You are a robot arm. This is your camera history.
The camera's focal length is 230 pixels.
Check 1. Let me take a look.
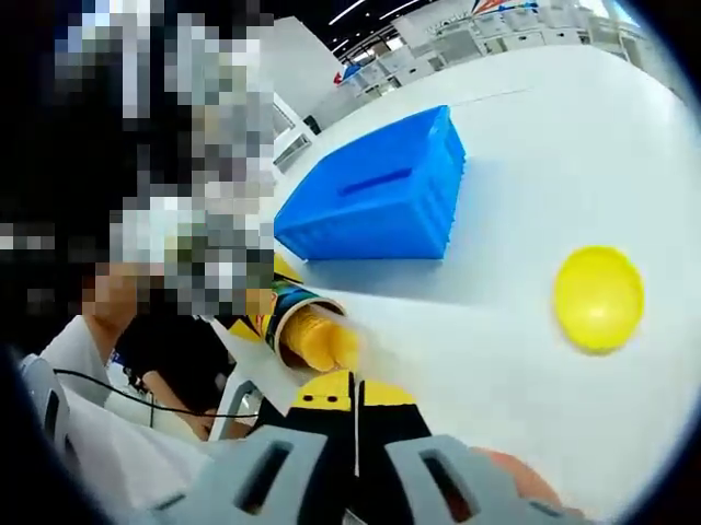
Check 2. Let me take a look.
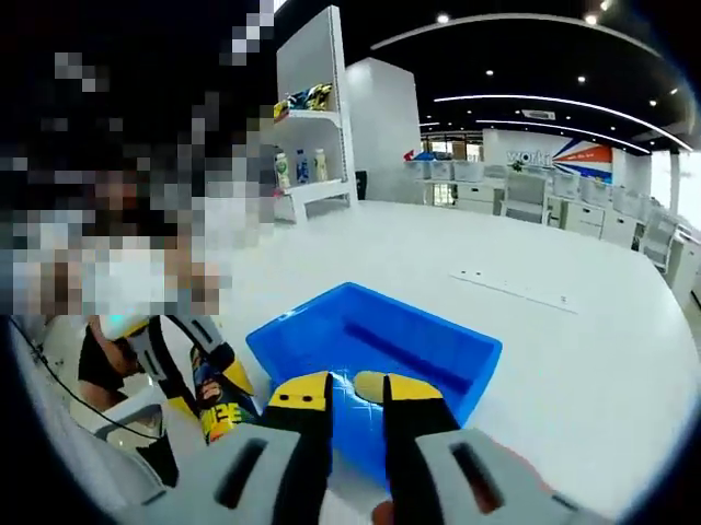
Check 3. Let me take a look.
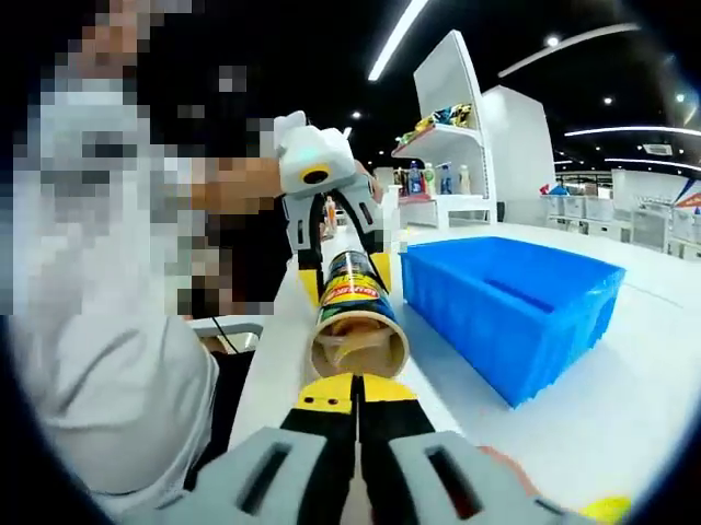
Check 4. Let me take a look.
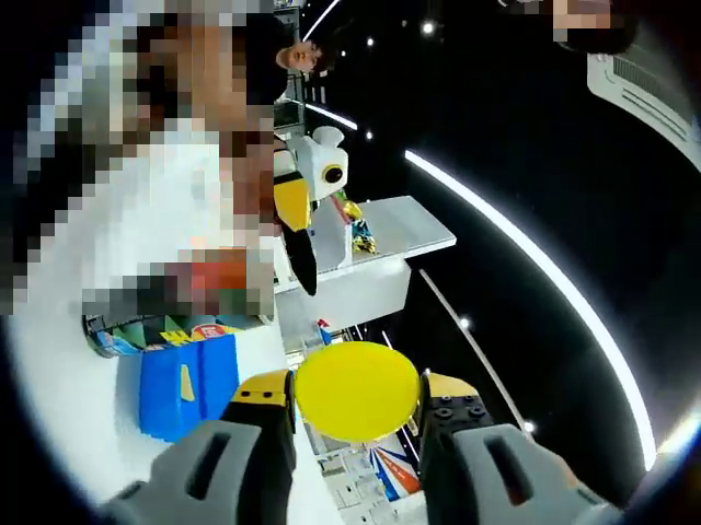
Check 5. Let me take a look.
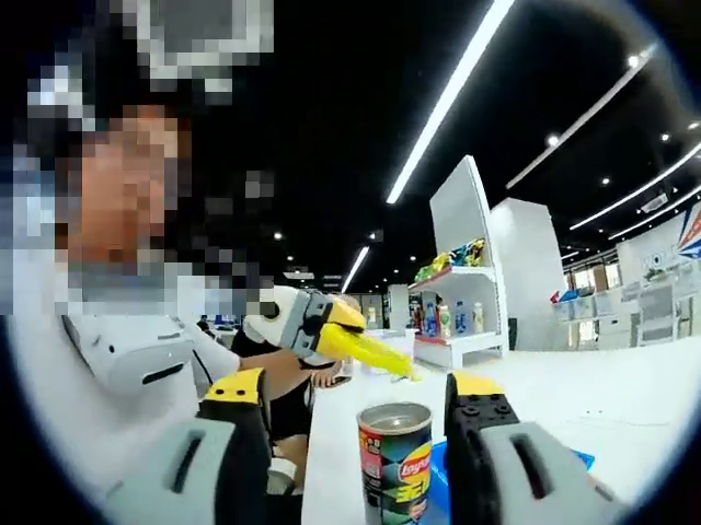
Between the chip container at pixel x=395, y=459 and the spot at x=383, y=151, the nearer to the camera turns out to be the chip container at pixel x=395, y=459.
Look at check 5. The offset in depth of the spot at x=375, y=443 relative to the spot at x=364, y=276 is -5963 millimeters.
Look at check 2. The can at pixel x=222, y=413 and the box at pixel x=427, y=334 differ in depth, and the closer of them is the can.
